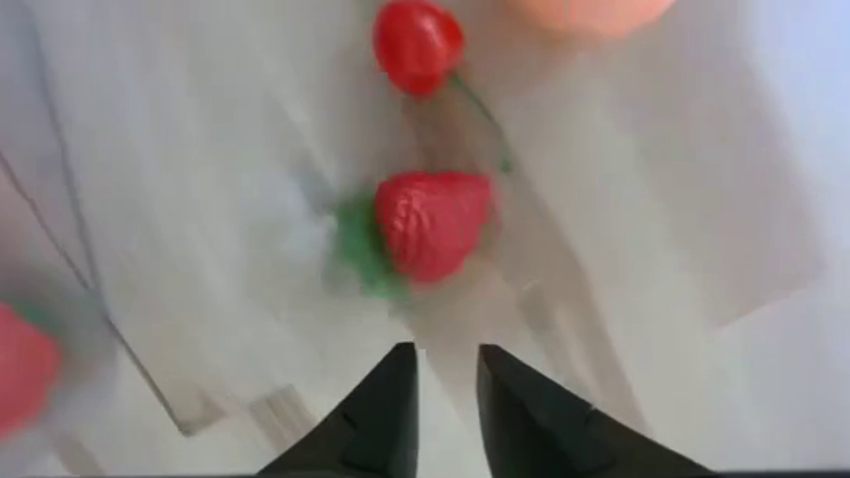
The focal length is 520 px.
(1) Determine the physical width of the strawberry near [432, 206]. Measure in centimetres.
Solution: 3 centimetres
(2) distance from camera to the red cherry near [418, 30], in centimetres?
Solution: 14 centimetres
(3) How far away from the viewer does the strawberry near [432, 206] sit, in centimetres?
Solution: 14 centimetres
